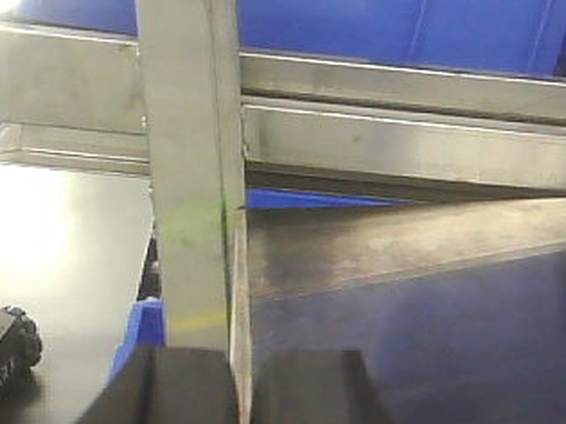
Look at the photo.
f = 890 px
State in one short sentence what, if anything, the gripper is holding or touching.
The gripper's fingers appear to be at the edge of a thin, upright panel, but it's unclear whether they are touching it.
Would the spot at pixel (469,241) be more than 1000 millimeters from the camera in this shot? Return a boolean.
False
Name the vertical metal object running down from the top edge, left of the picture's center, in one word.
Post
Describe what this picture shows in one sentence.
A close view of a metal frame with an upright post and horizontal rails, with blue surfaces behind it, a shiny flat surface at the left, a dark panel at the right and dark gripper fingers at the bottom.
